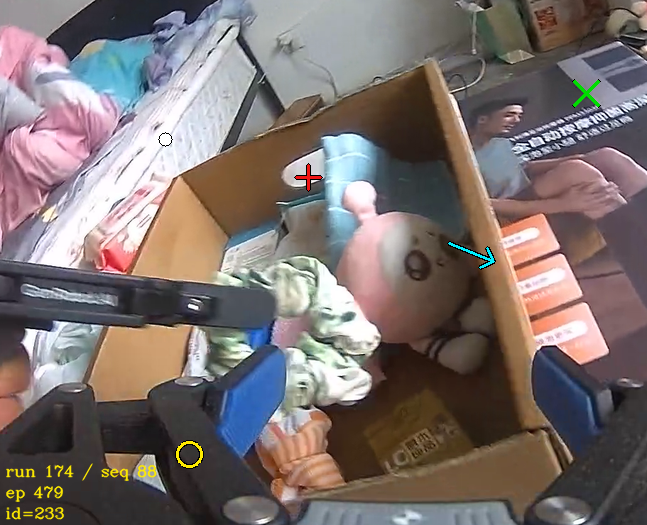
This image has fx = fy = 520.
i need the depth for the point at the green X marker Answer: roughly 0.593 meters
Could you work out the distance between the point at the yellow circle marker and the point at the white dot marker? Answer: roughly 1.264 meters
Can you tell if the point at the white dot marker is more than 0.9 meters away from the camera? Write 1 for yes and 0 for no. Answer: 1
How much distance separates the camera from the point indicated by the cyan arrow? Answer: roughly 0.239 meters
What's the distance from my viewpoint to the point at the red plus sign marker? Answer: roughly 0.544 meters
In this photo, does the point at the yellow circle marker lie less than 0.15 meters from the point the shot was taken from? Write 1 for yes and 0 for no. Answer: 1
